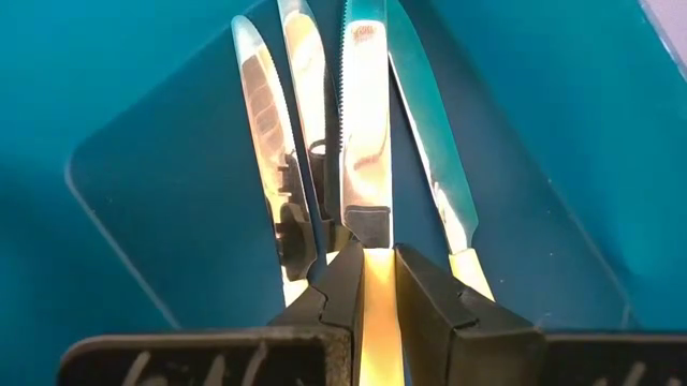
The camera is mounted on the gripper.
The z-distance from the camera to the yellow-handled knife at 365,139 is 9.7 cm.
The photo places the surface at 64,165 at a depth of 14.2 cm.
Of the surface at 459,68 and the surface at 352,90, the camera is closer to the surface at 352,90.
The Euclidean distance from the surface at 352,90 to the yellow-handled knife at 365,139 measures 1.5 cm.
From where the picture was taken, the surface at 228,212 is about 14.3 cm away.
